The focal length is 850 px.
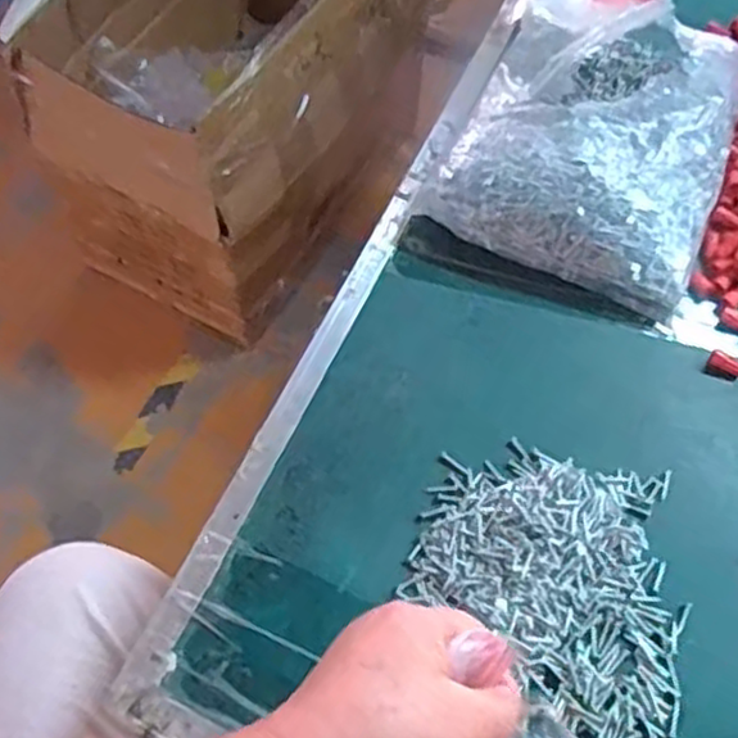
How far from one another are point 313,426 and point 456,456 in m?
0.095

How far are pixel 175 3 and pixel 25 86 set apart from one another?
45.1cm

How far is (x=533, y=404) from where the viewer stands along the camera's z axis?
0.569m

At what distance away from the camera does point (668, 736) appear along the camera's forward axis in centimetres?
46.7

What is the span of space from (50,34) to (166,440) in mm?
647

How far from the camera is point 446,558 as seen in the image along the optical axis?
0.509m

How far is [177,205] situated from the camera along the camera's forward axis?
1.196 metres

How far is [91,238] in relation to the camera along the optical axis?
4.581ft

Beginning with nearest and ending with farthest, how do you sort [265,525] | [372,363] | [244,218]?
1. [265,525]
2. [372,363]
3. [244,218]

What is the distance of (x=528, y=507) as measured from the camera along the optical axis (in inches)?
20.46

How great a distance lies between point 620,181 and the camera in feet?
1.966

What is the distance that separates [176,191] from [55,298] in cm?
48.4

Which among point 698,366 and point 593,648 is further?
point 698,366

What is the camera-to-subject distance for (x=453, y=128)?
2.293 ft

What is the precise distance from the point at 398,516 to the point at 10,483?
1069 millimetres

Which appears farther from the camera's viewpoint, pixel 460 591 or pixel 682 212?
pixel 682 212

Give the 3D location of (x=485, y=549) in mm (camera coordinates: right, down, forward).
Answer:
(68, 106, 509)

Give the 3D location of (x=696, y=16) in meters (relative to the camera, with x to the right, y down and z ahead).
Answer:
(0.288, -0.312, 0.754)

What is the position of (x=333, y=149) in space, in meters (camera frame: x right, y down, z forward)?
(-0.059, -0.359, 1.374)

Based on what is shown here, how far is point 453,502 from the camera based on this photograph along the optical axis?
0.531 meters

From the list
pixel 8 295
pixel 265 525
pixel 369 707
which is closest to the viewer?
pixel 369 707

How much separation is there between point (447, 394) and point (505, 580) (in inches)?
5.24

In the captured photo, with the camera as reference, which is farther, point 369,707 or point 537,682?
point 537,682
